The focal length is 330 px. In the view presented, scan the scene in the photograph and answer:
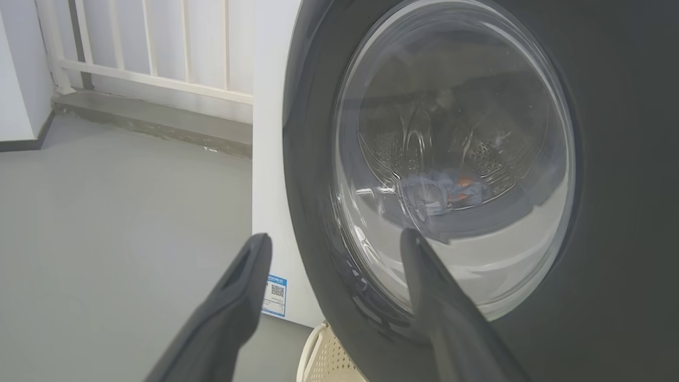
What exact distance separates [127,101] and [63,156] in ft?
1.264

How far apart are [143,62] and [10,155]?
553 millimetres

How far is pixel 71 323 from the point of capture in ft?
2.000

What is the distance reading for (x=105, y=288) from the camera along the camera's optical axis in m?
0.691

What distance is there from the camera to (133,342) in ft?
1.959

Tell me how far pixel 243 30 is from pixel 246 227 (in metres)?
0.691

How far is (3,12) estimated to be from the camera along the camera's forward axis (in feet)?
2.977

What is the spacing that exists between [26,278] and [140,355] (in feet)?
1.124

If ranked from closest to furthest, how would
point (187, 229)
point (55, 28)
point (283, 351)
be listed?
point (283, 351)
point (187, 229)
point (55, 28)

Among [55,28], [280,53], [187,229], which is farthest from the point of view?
[55,28]

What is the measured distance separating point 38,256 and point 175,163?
518 millimetres

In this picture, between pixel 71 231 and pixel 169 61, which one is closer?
pixel 71 231

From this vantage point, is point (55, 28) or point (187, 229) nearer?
point (187, 229)

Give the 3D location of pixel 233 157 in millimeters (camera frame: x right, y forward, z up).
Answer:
(-419, 1295, 133)

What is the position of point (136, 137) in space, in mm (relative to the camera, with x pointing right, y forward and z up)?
(-825, 1318, 217)

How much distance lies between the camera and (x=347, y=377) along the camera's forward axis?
60.0cm

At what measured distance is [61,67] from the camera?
1284 mm

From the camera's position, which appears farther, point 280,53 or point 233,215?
point 233,215

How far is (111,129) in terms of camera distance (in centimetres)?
134.5

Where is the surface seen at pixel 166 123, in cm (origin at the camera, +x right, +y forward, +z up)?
(-67.5, 126.7, 26.6)

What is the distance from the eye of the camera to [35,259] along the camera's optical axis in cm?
72.7

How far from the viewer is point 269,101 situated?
0.471 m

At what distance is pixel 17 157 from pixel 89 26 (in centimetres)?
58.0
